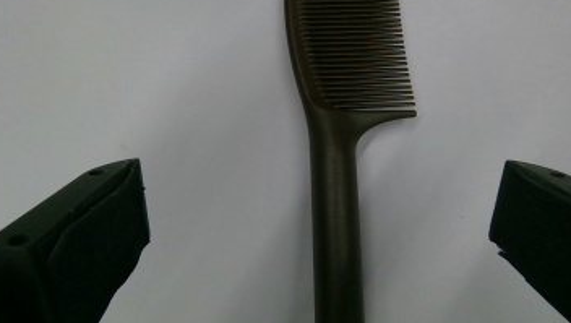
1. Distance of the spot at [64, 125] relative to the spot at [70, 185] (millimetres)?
As the crow flies, the spot at [70, 185] to the spot at [64, 125] is 109 mm.
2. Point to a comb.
[341, 138]
